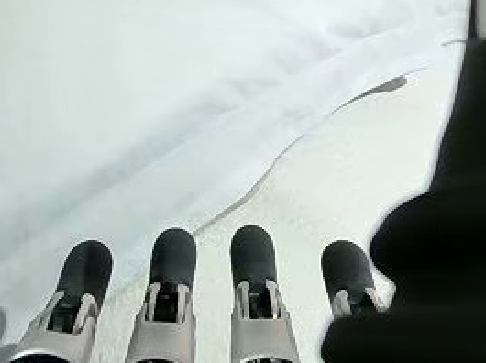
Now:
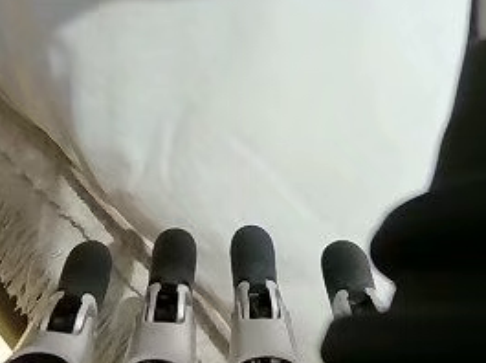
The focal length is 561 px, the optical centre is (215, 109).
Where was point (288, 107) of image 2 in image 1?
out of view
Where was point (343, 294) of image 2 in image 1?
on the gripper
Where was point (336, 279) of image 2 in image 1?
on the gripper
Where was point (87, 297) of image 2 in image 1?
on the gripper
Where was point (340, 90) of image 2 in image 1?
out of view
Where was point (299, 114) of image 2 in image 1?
out of view
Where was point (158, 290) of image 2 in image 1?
on the gripper
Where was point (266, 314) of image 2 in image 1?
on the gripper
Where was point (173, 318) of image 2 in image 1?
on the gripper
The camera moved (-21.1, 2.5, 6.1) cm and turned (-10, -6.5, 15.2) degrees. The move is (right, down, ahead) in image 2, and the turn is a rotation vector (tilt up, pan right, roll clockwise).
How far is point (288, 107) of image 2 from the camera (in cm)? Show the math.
Match in image 1: out of view, so can't triangulate
Depth by eye ≈ 30.1 cm
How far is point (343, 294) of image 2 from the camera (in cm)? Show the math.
Match in image 1: it moves with the camera, so can't triangulate
Depth by eye ≈ 12.4 cm
